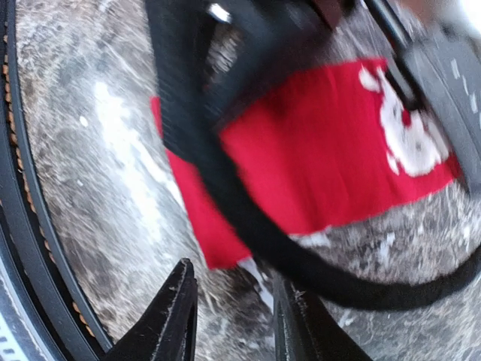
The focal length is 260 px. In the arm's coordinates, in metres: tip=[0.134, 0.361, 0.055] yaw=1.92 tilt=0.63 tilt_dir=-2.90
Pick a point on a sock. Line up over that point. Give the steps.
Sock: at (323, 165)
Going straight down, the gripper lands at: (230, 248)
Gap right in the picture ≈ 0.044 m
Gap up in the picture ≈ 0.038 m
Picture right, in the arm's axes = (cos(yaw), sin(yaw)) = (cos(1.92), sin(1.92)) = (-0.342, 0.940)
Picture up, in the arm's axes = (-sin(yaw), cos(yaw)) = (-0.940, -0.342)
Move = gap right * picture right + gap up * picture up = 0.044 * (-0.342, 0.940) + 0.038 * (-0.940, -0.342) = (-0.051, 0.028) m
Target = tip + move = (0.134, 0.361) + (-0.051, 0.028) = (0.083, 0.389) m
Length of the move = sqrt((-0.051)^2 + 0.028^2) = 0.058 m
Lined up already (within 0.02 m)? 0.058 >= 0.02, so no
